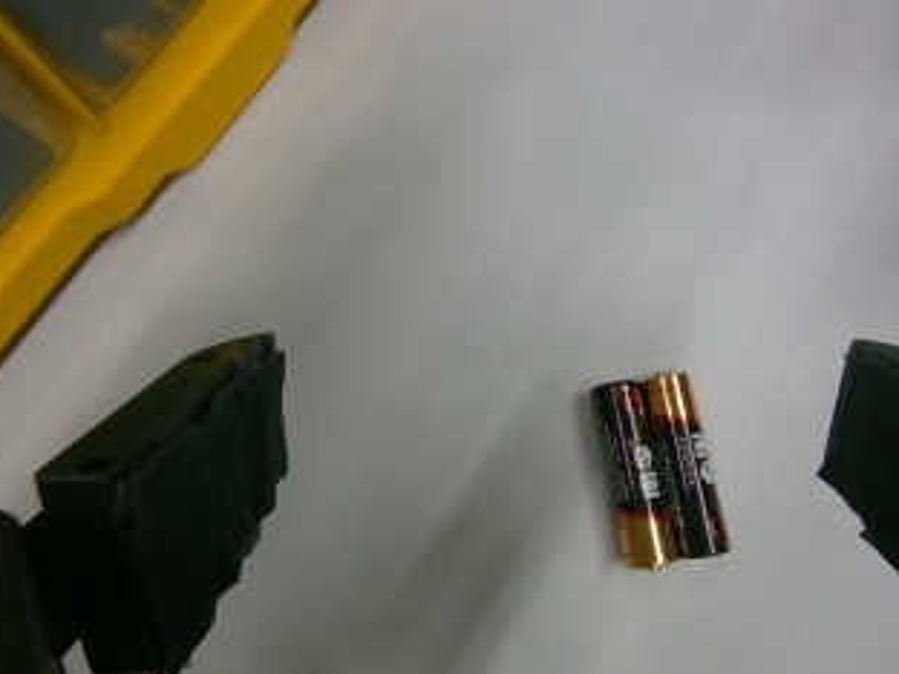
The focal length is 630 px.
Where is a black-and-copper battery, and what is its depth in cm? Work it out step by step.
Position in the image: (641, 482)
Opposite edges: (619, 384), (656, 568)
Size in the image = sqrt((656 - 619)^2 + (568 - 384)^2) = 188 px
Real size: about 4.8 cm
Depth = focal length * real size / size in the image = 630 * 4.8 / 188 = 16.1 cm
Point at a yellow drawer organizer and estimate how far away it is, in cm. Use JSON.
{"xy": [64, 99], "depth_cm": 15.0}
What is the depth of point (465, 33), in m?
0.21
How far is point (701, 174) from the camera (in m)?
0.20
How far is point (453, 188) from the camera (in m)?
0.19
